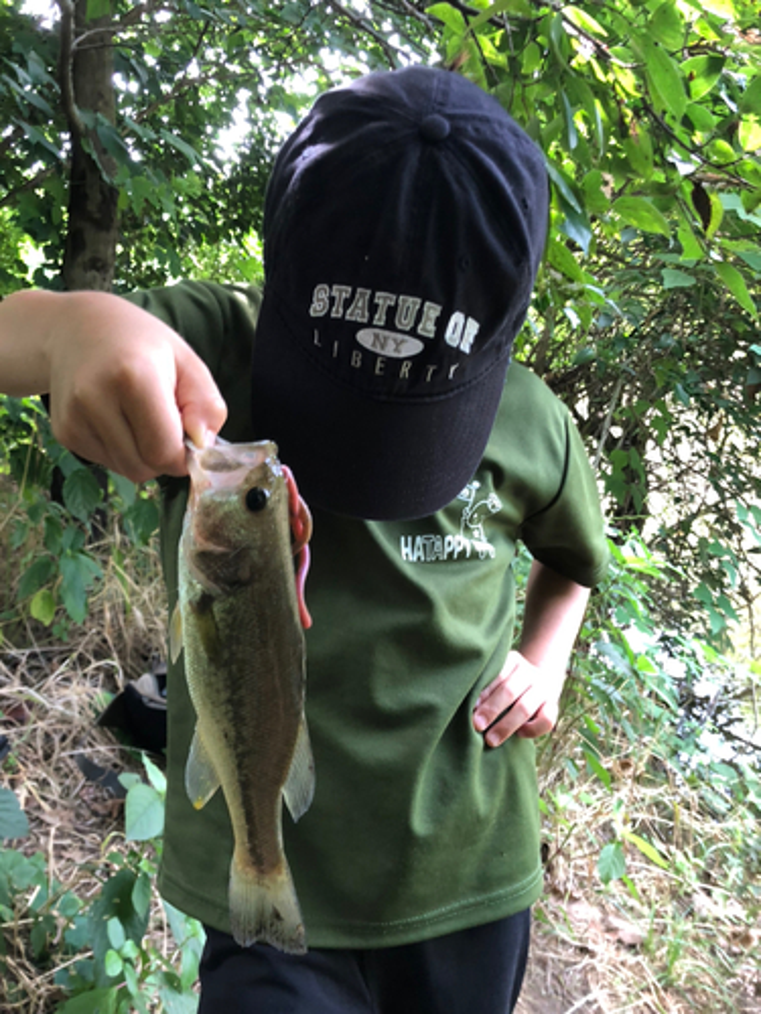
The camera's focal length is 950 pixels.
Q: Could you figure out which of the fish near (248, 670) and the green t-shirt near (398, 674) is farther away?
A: The green t-shirt.
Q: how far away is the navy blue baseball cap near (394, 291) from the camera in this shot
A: Approximately 54.0 cm.
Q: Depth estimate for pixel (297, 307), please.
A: Approximately 55.3 cm.
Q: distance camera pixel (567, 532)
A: Approximately 70.8 cm.
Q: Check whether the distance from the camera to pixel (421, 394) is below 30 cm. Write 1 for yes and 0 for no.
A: 0
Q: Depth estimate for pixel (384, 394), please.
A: Approximately 56.2 cm.
